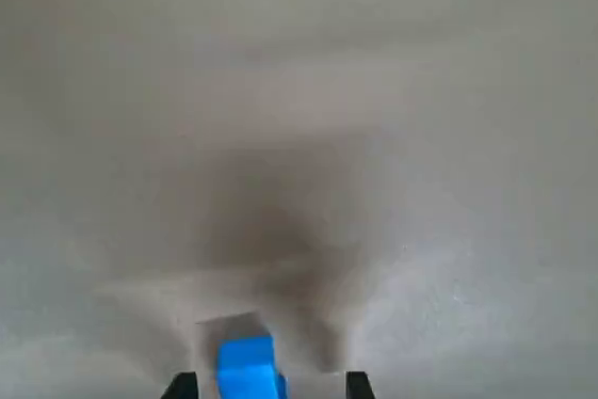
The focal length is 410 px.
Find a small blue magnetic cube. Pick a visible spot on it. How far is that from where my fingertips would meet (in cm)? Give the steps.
Where the fingertips would meet: at (275, 385), depth ≈ 15.6 cm
Small blue magnetic cube: at (247, 372), depth ≈ 13.3 cm
Forward = object depth - fingertip depth = 13.3 - 15.6 = -2.3 cm
Right of the fingertips ≈ -0.8 cm
Down from the fingertips ≈ -1.2 cm
Distance = sqrt(forward^2 + right^2 + down^2) = sqrt((-2.3)^2 + (-0.8)^2 + (-1.2)^2) = 2.7 cm
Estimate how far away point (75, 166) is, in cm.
13.3
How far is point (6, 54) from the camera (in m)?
0.122
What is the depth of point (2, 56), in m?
0.122
